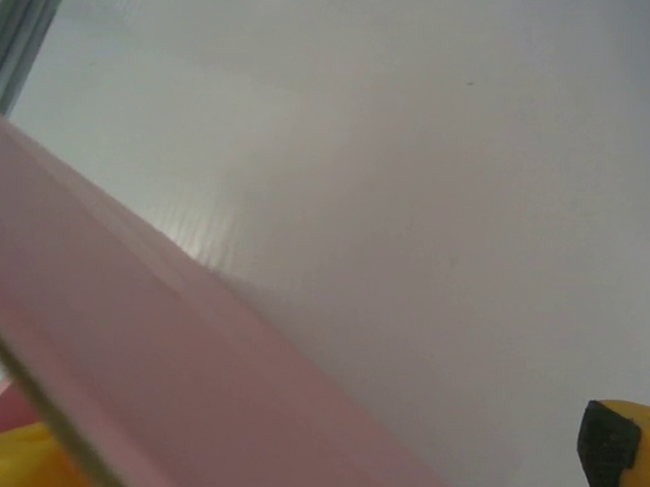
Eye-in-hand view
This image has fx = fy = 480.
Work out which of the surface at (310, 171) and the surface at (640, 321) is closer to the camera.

surface at (640, 321)

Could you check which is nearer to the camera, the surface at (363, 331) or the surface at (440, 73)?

surface at (363, 331)

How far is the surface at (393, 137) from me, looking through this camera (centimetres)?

23.4

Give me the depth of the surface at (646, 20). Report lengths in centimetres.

23.5

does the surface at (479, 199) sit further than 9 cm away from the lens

Yes.

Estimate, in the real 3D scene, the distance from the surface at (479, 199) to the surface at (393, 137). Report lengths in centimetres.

5.2

